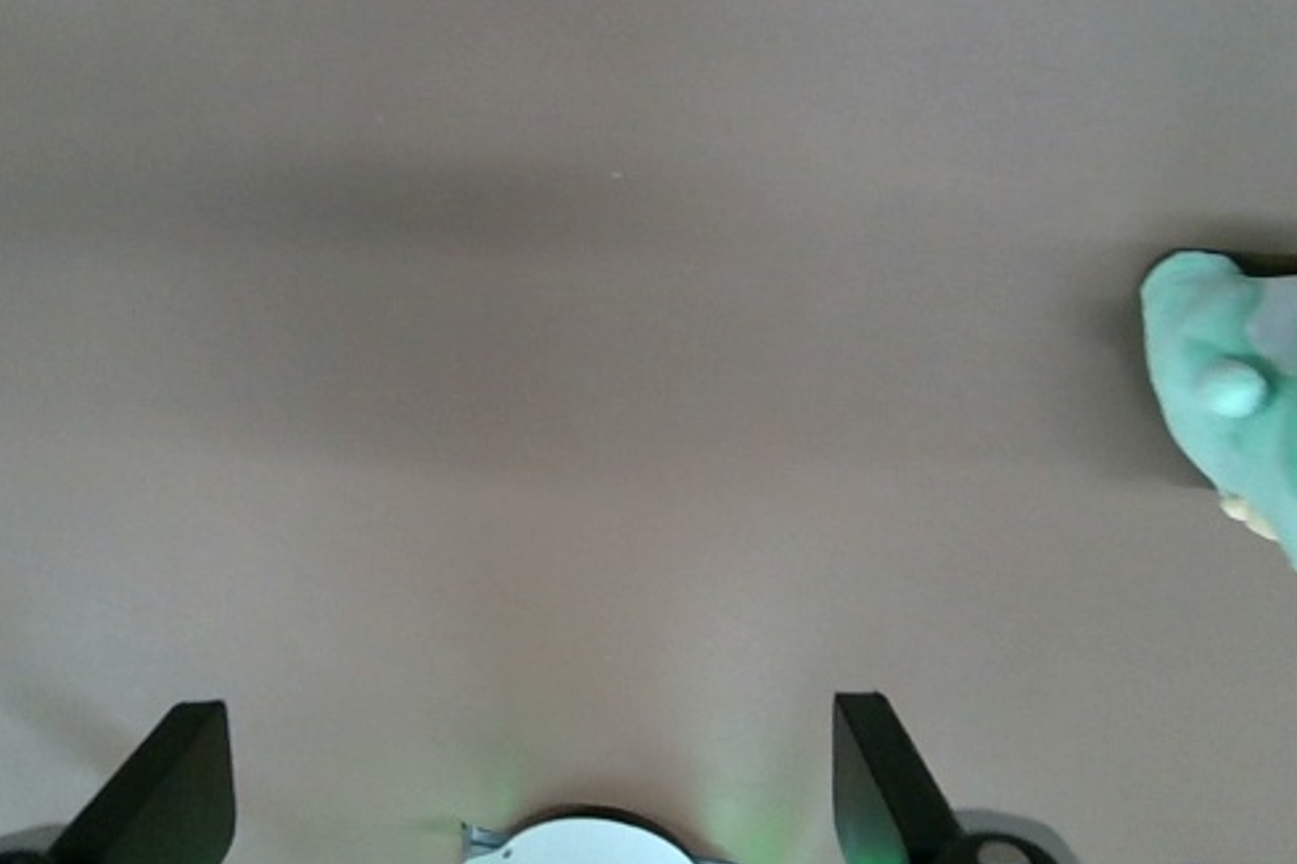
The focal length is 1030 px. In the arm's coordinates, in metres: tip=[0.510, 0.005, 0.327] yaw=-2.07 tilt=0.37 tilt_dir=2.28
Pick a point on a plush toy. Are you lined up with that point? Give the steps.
Plush toy: at (1295, 379)
Going straight down, the gripper lands at: (668, 147)
Offset right in the image ≈ 0.230 m
Offset up in the image ≈ -0.049 m
Image right, in the arm's axes = (cos(yaw), sin(yaw)) = (cos(-2.07), sin(-2.07)) = (-0.479, -0.878)
Image up, in the arm's axes = (-sin(yaw), cos(yaw)) = (0.878, -0.479)
Move = offset right × image right + offset up × image up = 0.230 × (-0.479, -0.878) + (-0.049) × (0.878, -0.479) = (-0.153, -0.178) m
Goal = tip + move = (0.510, 0.005) + (-0.153, -0.178) = (0.357, -0.173) m
Distance to move = √((-0.153)² + (-0.178)²) = 0.235 m
Lined up (within 0.02 m)? 0.235 ≥ 0.02, so no
